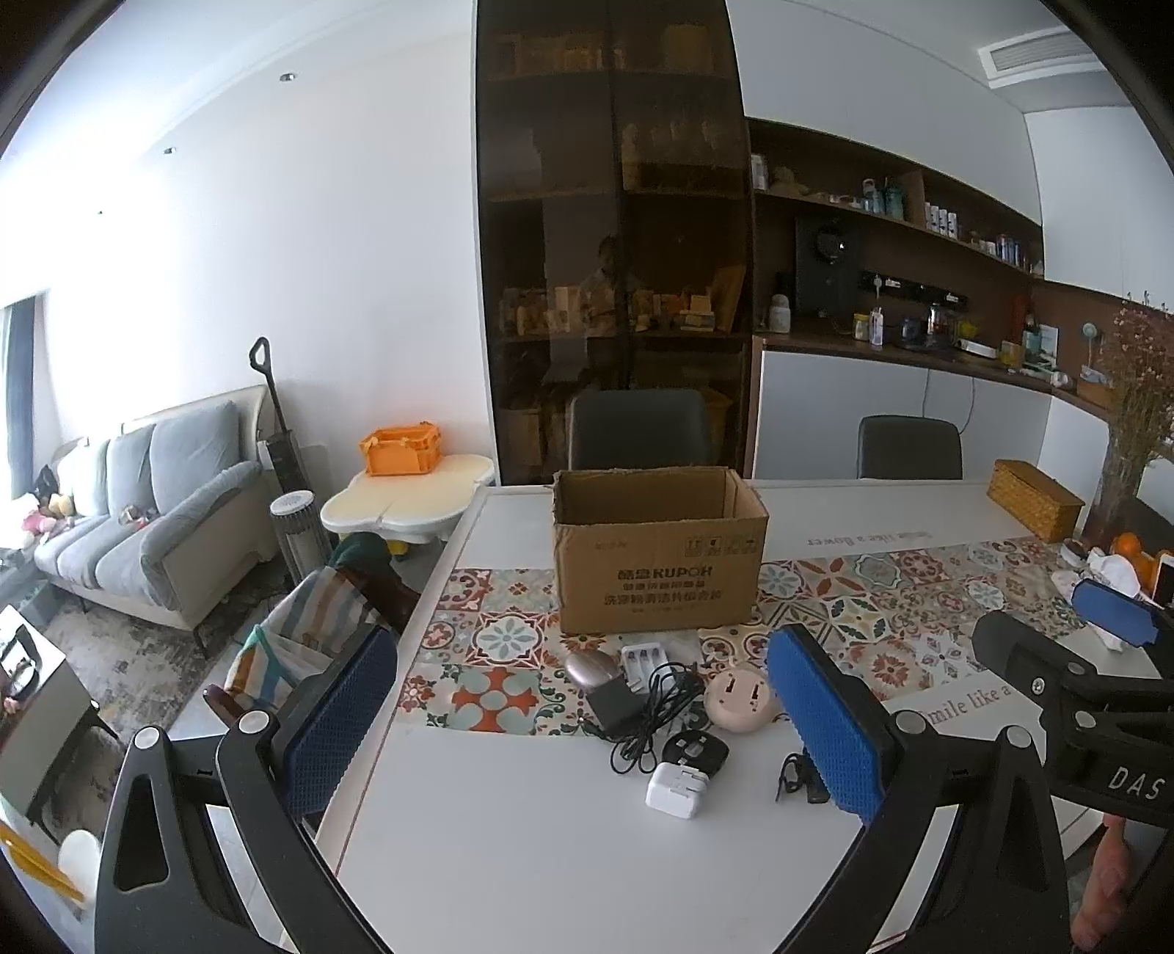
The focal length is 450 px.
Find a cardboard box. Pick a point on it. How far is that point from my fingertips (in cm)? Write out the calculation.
Where the fingertips would meet: at (581, 616), depth: about 13.1 cm
Cardboard box: at (650, 548), depth: about 46.1 cm
Forward = object depth - fingertip depth = 46.1 - 13.1 = 33.0 cm
Right of the fingertips: about 7.0 cm
Down from the fingertips: about 1.6 cm
Distance = sqrt(forward^2 + right^2 + down^2) = sqrt(33.0^2 + 7.0^2 + 1.6^2) = 33.8 cm
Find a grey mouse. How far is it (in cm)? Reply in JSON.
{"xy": [588, 667], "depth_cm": 43.9}
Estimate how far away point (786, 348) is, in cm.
118.2
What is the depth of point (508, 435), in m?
1.514
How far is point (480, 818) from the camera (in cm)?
30.8
